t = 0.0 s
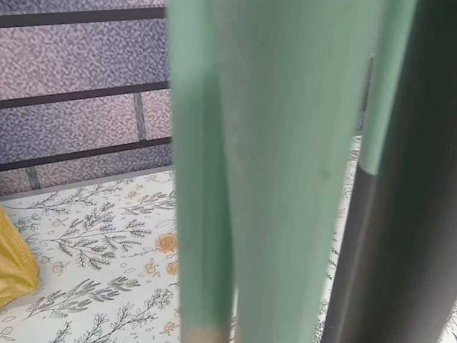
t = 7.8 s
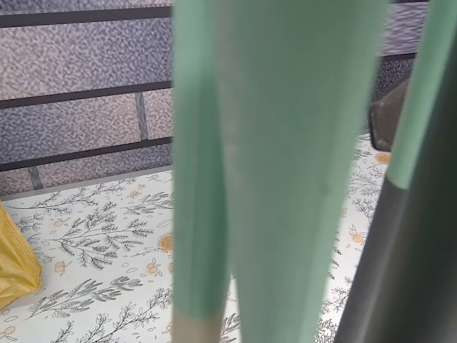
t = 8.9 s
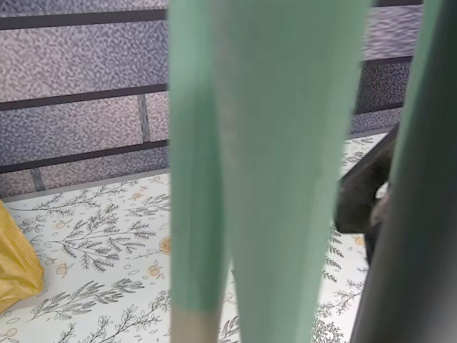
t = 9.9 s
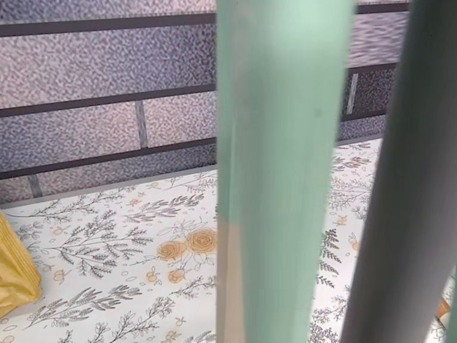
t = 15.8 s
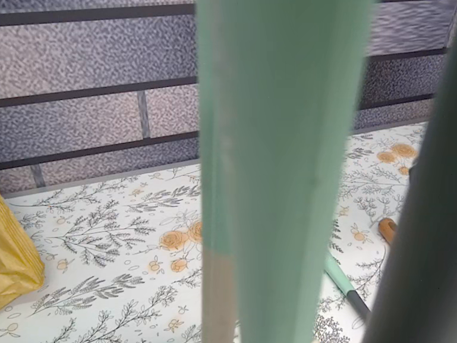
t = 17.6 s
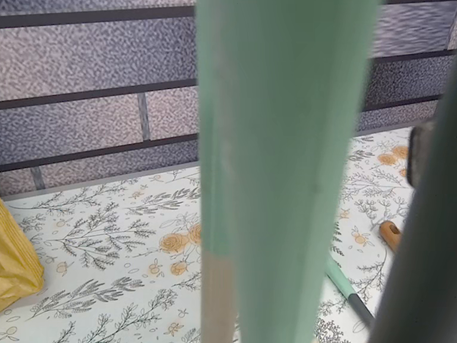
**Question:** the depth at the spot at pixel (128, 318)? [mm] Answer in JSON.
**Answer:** {"result_mm": 406}

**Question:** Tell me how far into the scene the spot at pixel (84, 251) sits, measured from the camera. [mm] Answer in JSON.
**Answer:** {"result_mm": 475}

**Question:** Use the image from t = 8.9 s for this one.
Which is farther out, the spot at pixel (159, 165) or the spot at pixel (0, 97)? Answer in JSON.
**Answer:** {"result": "spot at pixel (159, 165)"}

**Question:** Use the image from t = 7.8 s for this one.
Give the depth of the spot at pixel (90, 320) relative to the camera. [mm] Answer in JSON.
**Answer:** {"result_mm": 404}

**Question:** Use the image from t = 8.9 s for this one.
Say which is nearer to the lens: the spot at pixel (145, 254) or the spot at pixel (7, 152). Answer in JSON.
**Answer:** {"result": "spot at pixel (145, 254)"}

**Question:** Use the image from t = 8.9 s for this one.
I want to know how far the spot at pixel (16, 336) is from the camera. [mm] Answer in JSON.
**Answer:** {"result_mm": 396}

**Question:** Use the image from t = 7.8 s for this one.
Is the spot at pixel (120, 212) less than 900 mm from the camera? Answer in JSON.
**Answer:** {"result": true}

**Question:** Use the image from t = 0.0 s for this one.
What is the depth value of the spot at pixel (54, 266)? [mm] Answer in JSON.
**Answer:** {"result_mm": 457}

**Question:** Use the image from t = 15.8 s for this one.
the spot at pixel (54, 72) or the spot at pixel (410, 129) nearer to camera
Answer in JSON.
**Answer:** {"result": "spot at pixel (54, 72)"}

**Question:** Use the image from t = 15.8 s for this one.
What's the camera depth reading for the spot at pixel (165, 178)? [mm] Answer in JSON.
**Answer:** {"result_mm": 571}

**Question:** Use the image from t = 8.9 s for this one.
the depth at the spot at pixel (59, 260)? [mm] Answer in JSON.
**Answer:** {"result_mm": 467}

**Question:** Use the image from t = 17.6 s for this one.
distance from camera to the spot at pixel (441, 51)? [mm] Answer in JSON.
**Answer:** {"result_mm": 686}

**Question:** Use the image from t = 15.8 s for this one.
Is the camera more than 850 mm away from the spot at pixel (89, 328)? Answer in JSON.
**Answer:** {"result": false}

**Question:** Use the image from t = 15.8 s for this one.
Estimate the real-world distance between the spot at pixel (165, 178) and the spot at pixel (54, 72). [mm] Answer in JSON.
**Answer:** {"result_mm": 186}

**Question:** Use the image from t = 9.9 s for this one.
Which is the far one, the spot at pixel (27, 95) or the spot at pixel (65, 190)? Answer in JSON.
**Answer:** {"result": "spot at pixel (65, 190)"}

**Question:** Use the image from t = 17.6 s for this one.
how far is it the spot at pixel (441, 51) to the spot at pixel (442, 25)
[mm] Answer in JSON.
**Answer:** {"result_mm": 49}

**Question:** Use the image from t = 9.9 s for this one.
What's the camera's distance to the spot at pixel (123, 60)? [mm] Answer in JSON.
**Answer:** {"result_mm": 526}

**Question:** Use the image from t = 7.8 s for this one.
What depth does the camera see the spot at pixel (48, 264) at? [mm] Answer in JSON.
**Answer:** {"result_mm": 458}

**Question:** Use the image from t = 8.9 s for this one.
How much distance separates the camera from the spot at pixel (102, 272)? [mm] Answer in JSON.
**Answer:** {"result_mm": 452}

